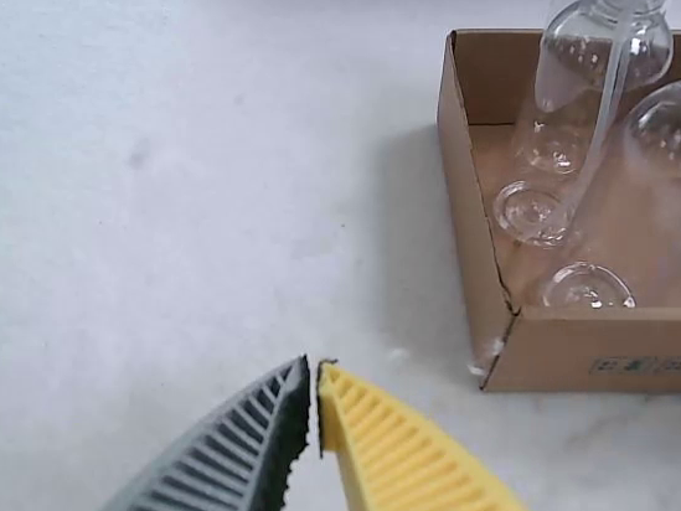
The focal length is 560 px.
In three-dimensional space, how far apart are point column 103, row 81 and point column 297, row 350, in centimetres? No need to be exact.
About 20 cm

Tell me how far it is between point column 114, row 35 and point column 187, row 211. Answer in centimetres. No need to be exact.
About 16 cm

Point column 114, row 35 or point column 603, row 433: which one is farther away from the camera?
Point column 114, row 35

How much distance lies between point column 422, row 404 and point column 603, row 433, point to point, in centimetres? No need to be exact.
About 6 cm

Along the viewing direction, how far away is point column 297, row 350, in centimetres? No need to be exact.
About 21 cm

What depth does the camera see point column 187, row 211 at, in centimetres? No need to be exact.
About 26 cm

